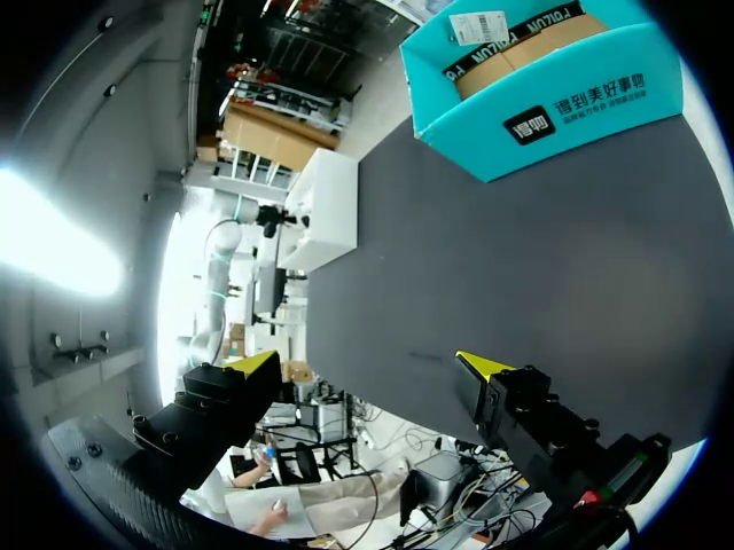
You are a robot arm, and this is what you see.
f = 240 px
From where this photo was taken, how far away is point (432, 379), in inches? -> 15.0 in
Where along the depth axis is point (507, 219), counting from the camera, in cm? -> 30.6 cm
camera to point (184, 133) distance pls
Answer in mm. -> 3052 mm
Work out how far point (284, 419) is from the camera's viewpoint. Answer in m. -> 1.976 m
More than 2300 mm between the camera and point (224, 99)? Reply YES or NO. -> YES
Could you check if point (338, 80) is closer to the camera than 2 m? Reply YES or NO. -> NO
